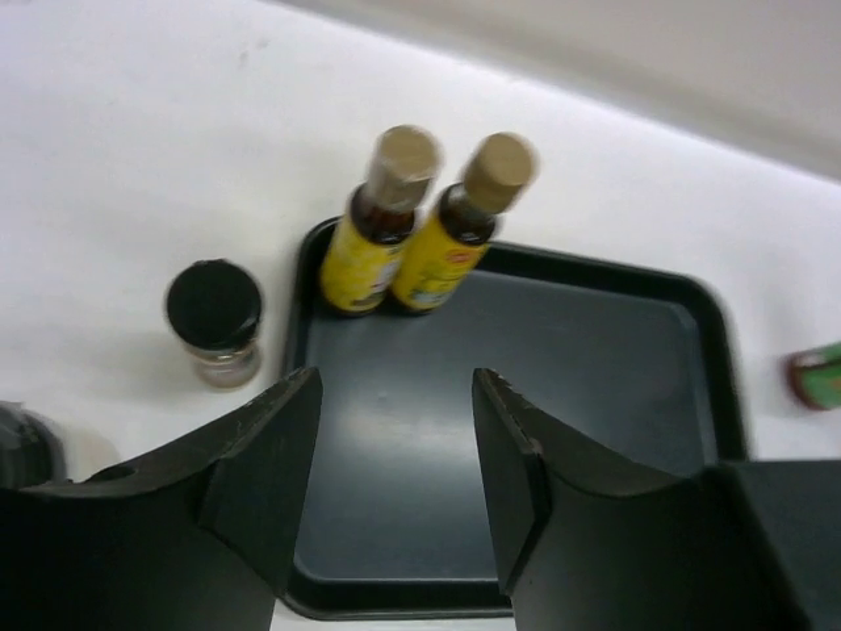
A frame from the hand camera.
Q1. I want to know how far the black-capped jar at pixel column 214, row 301 is from the camera. Give it in inches.
A1. 8.6 inches.

Q2. In terms of depth, which comes first from the camera: the plain black tray or the yellow-labelled bottle at pixel column 375, row 226?
A2. The yellow-labelled bottle.

Q3. Would you mind estimating how wide the yellow-labelled bottle at pixel column 375, row 226 is? Give it in inches.
A3. 1.3 inches.

